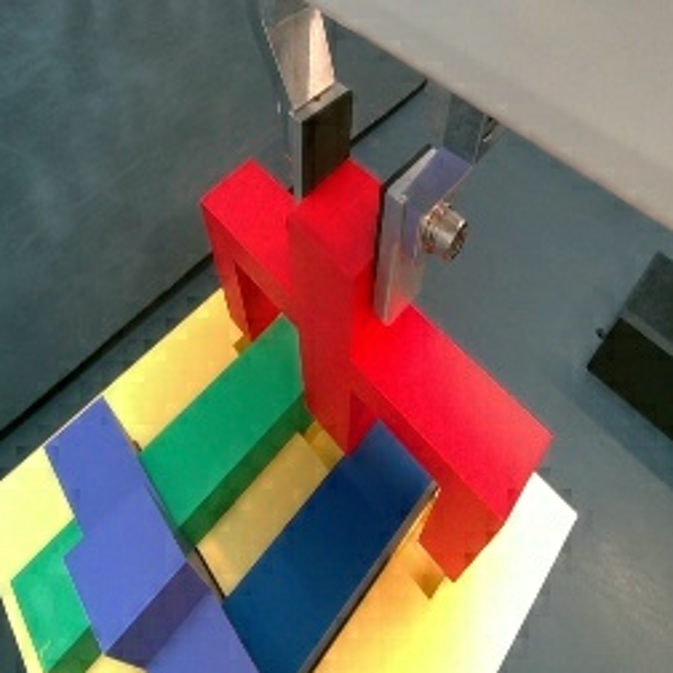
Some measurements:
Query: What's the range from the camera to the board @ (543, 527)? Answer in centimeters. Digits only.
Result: 21.6
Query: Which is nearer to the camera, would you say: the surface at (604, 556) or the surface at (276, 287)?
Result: surface at (276, 287)
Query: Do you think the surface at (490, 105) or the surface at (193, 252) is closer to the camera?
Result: surface at (490, 105)
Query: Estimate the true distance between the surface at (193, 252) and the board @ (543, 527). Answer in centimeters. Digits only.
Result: 29.9
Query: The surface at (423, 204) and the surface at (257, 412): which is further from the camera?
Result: surface at (257, 412)
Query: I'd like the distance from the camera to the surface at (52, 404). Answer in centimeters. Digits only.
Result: 31.0
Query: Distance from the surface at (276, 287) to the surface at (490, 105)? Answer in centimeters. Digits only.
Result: 11.6
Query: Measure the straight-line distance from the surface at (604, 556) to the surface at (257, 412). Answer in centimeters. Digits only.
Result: 22.5
